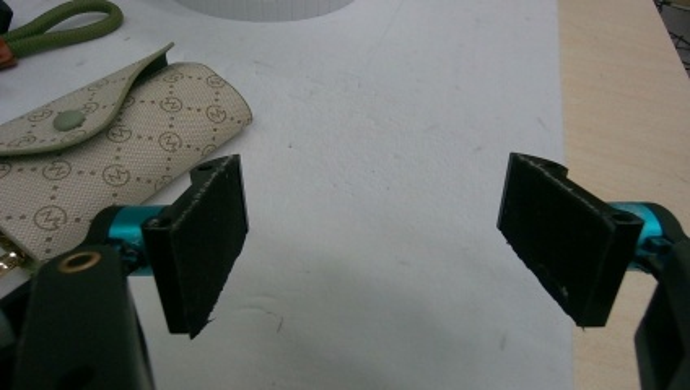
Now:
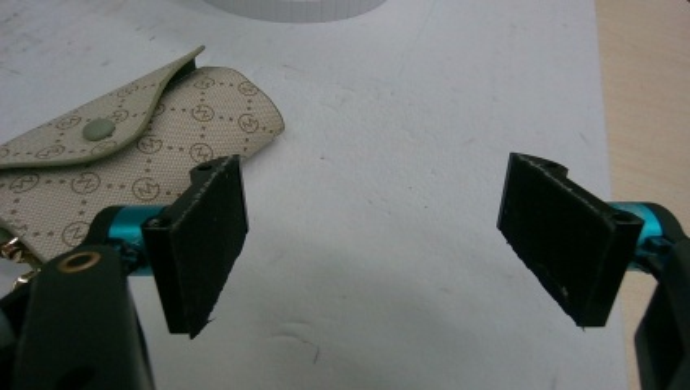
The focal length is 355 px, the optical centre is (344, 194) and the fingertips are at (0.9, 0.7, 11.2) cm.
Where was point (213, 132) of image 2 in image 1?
[182, 122]
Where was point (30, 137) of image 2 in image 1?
[2, 129]
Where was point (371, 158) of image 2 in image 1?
[337, 145]
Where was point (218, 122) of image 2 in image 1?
[186, 113]
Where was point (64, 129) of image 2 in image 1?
[36, 121]
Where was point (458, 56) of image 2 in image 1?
[423, 49]
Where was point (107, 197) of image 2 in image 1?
[78, 183]
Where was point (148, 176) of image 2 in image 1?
[118, 163]
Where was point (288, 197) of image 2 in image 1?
[256, 183]
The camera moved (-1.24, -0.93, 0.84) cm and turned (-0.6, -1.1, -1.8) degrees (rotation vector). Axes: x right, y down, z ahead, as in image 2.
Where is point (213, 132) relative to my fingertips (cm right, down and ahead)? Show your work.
In image 1: (182, 122)
Lens distortion: small
With the camera's turn undone = (182, 122) rotated by (0.6, 1.1, 1.8) degrees = (192, 114)
Shift in x = 192 - 213 = -21 px
Pixels from centre = 192 - 344 = -152 px
Depth = (focal length * move right - pixels from centre * move ahead) / shift = (355 * (-1.24) - (-152) * 0.84) / (-21) = (-440.2 - (-127.68)) / (-21) = -312.52 / (-21) = 14.9 cm
Right of the camera = (x - centre x) * depth / focal length = (213 - 344) * 14.9 / 355 = -5.5 cm
Down from the camera = (y - centre y) * depth / focal length = (132 - 194) * 14.9 / 355 = -2.6 cm
From the fingertips = (right, down, depth) - fingertips = (-5.5, -2.6, 14.9) - (0.9, 0.7, 11.2) = (-6.4, -3.3, 3.7) cm
Would the fingertips close on that exact spot? no
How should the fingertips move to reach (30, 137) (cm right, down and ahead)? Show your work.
In image 1: (2, 129)
Lens distortion: small
With the camera's turn undone = (2, 129) rotated by (0.6, 1.1, 1.8) degrees = (16, 116)
Shift in y = 116 - 137 = -21 px
Pixels from centre = 116 - 194 = -78 px
Depth = (focal length * move down - pixels from centre * move ahead) / shift = (355 * (-0.93) - (-78) * 0.84) / (-21) = (-330.15 - (-65.52)) / (-21) = -264.63 / (-21) = 12.6 cm
Right of the camera ~ -11.3 cm
Down from the camera ~ -2.1 cm
From the fingertips = (right, down, depth) - fingertips = (-11.3, -2.1, 12.6) - (0.9, 0.7, 11.2) = (-12.2, -2.8, 1.4) cm
Would the fingertips close on that exact spot? no
